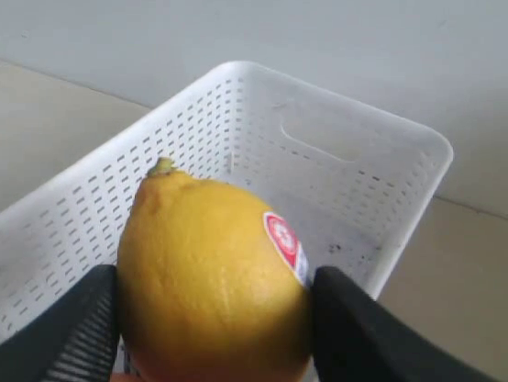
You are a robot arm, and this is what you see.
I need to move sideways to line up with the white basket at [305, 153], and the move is 6.2cm to the right.
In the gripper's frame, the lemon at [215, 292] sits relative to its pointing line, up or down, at 1.8cm up.
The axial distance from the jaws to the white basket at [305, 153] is 18.3cm.
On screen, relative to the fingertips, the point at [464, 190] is higher.
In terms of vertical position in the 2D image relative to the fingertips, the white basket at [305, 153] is further up.
